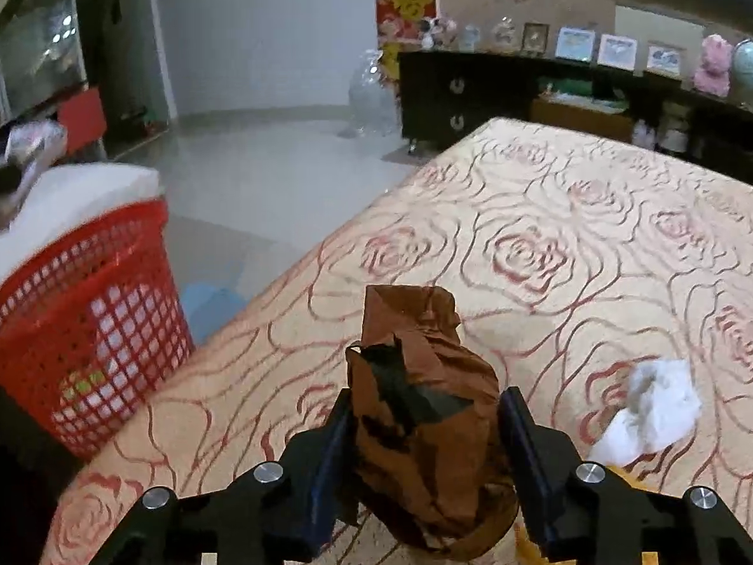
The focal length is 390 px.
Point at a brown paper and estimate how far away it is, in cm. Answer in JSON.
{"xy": [431, 464], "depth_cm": 9.6}
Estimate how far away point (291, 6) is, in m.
1.689
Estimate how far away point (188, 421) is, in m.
0.173
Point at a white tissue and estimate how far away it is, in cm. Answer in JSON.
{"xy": [664, 407], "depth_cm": 14.5}
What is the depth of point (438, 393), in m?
0.103
